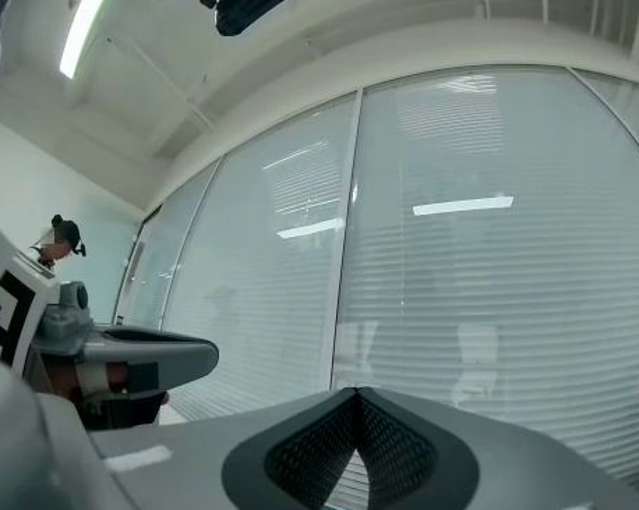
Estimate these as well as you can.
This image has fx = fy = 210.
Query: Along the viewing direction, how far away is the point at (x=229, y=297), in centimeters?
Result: The point at (x=229, y=297) has a depth from the camera of 75.1 centimeters.
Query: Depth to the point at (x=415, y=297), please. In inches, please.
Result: From where the picture was taken, the point at (x=415, y=297) is about 16.4 inches away.
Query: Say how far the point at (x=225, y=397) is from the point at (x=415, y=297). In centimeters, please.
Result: The distance separating the point at (x=225, y=397) and the point at (x=415, y=297) is roughly 66.1 centimeters.
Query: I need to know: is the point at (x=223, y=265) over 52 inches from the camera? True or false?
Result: false
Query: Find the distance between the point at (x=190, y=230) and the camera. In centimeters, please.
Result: The z-distance from the camera to the point at (x=190, y=230) is 123.2 centimeters.
